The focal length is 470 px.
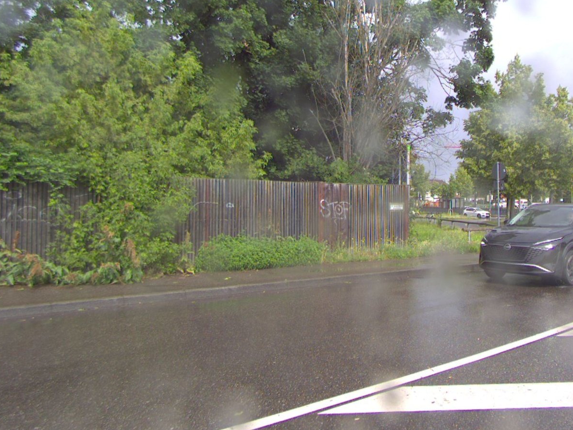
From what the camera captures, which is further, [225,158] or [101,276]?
[225,158]

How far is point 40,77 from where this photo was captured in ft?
37.6

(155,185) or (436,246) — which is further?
(436,246)

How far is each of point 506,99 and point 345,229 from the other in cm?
2862

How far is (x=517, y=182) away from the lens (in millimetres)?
34667

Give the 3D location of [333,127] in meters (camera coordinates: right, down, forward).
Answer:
(1.52, -2.71, 15.04)

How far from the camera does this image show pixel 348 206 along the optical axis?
1340 centimetres

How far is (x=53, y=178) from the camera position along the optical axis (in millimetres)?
9671

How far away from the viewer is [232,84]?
15.5 m

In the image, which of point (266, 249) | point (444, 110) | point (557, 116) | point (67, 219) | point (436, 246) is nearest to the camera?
point (67, 219)

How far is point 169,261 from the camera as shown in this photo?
34.3ft

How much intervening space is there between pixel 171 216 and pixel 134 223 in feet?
4.16

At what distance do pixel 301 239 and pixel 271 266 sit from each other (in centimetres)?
121

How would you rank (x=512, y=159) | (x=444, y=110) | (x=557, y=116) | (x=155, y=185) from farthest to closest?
(x=512, y=159)
(x=557, y=116)
(x=444, y=110)
(x=155, y=185)

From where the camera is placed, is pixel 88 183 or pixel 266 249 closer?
pixel 88 183

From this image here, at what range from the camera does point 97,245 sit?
948 cm

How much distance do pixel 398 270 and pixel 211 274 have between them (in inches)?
166

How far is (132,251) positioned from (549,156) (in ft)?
95.8

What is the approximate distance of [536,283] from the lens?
9.21 m

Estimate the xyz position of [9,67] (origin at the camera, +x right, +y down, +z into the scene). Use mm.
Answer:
(-6644, -3425, 11944)

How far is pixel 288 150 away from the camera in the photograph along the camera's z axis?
15.9 meters

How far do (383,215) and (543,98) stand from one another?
3001cm

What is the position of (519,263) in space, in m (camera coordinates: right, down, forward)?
(4.86, 0.96, 9.50)
